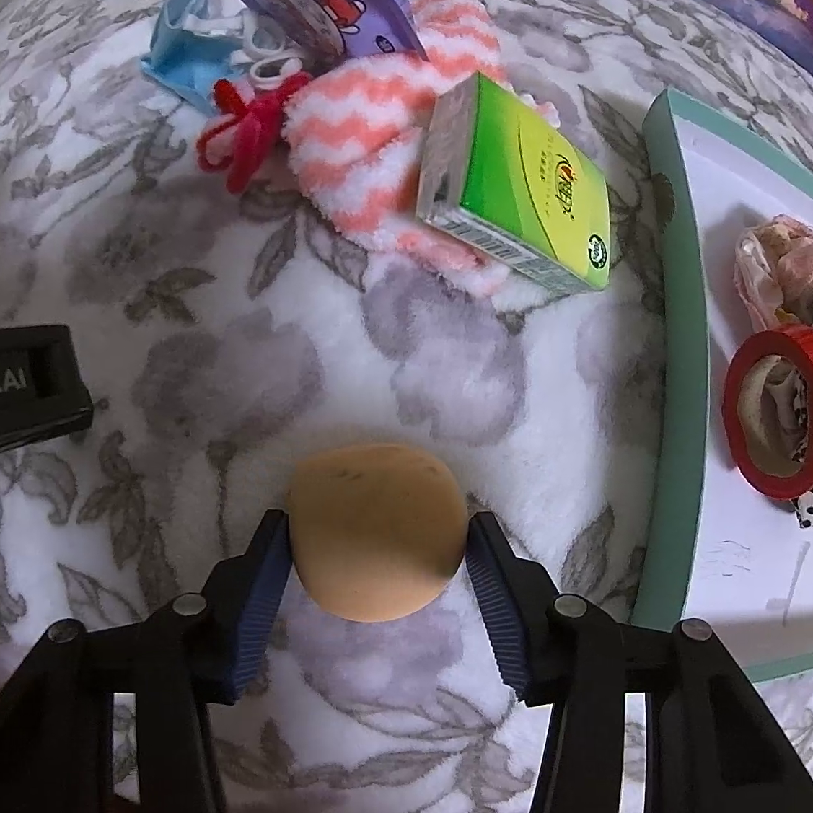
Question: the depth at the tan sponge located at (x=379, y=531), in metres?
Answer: Estimated at 0.104 metres.

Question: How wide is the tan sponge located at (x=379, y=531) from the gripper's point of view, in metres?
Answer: Somewhere near 0.045 metres.

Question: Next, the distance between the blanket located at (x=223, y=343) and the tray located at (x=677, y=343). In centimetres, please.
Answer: Approximately 15.3 centimetres.

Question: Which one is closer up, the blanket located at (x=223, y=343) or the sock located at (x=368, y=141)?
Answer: The sock is closest.

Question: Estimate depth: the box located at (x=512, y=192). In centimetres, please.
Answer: 10.1 centimetres or so.

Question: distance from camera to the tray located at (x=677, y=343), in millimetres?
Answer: The depth is 125 millimetres.

